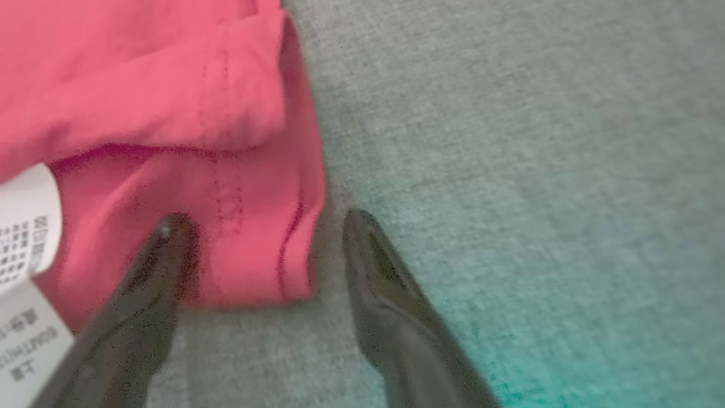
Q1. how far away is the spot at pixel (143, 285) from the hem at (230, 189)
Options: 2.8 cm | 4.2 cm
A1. 2.8 cm

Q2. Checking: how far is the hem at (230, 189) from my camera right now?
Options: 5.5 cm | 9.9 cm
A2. 9.9 cm

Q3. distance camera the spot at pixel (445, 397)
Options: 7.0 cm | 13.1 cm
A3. 7.0 cm

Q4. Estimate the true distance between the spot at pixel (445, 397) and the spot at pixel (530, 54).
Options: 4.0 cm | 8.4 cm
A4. 8.4 cm

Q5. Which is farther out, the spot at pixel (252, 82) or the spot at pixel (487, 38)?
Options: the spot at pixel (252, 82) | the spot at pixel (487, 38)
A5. the spot at pixel (487, 38)

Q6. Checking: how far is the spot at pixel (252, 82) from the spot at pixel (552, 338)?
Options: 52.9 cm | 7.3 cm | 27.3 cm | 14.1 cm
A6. 7.3 cm

